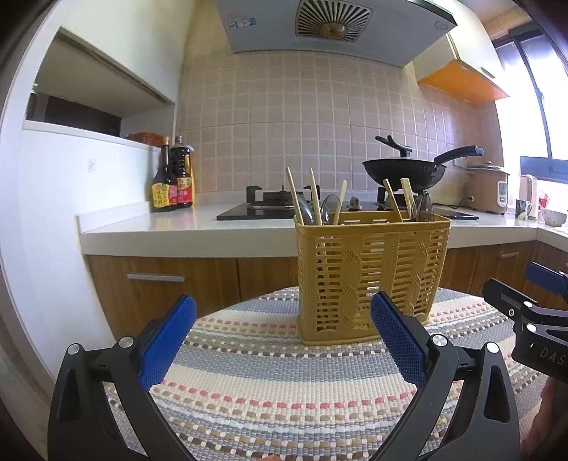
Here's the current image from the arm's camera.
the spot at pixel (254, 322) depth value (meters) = 0.289
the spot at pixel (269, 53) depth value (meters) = 0.783
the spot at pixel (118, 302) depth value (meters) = 0.399
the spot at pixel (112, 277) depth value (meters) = 0.381
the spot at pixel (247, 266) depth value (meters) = 0.382
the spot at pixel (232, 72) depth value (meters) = 0.803
